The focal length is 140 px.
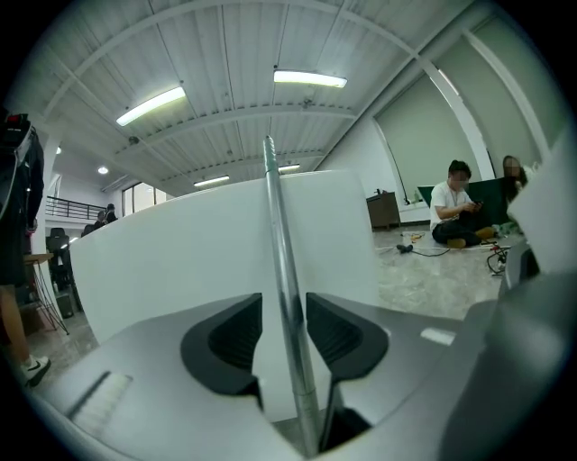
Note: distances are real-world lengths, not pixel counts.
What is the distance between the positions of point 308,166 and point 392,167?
2.979 meters

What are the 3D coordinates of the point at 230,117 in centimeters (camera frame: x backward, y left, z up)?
(-190.0, 101.2, 202.8)

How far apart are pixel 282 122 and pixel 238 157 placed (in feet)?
5.406

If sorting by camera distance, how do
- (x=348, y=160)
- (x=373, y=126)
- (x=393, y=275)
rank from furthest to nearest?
(x=348, y=160), (x=373, y=126), (x=393, y=275)

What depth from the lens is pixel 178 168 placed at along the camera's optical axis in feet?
9.972

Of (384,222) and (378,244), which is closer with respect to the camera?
(378,244)

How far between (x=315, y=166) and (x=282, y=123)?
235.6 centimetres

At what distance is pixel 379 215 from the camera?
245.8cm

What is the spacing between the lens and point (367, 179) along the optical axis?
9.775 ft

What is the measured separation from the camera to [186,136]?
209.2 cm

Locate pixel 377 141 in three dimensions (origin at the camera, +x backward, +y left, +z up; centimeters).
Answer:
(-235.0, -197.6, 196.6)

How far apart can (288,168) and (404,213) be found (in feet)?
11.697

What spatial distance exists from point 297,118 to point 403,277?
11.146 feet

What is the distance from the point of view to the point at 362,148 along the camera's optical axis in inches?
109.43

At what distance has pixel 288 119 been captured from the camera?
8.218ft

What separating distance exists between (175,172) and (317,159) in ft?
14.855

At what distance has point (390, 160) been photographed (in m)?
2.246

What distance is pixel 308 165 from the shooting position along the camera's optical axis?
459.7 cm

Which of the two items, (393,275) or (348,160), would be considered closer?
(393,275)

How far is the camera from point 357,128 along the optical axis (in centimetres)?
269.0

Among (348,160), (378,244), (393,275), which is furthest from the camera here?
(348,160)

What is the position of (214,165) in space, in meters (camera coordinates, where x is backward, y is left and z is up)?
(-3.523, 2.167, 1.957)
